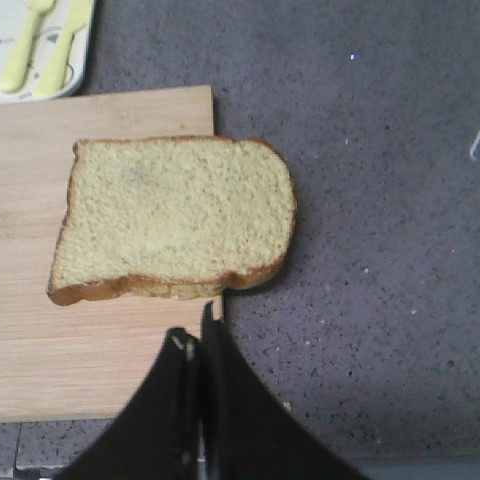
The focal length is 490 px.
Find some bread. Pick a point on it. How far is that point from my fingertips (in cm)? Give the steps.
Where the fingertips would meet: pixel (201, 363), depth ≈ 11.7 cm
Bread: pixel (179, 217), depth ≈ 29.2 cm
Ahead = object depth − fingertip depth = 29.2 − 11.7 = 17.5 cm
Right of the fingertips ≈ -0.9 cm
Down from the fingertips ≈ -3.8 cm
Straight-line distance = √(ahead² + right² + down²) = √(17.5² + (-0.9)² + (-3.8)²) = 17.9 cm
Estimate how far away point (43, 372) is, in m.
0.27
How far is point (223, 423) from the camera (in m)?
0.07
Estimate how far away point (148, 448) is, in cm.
6.8
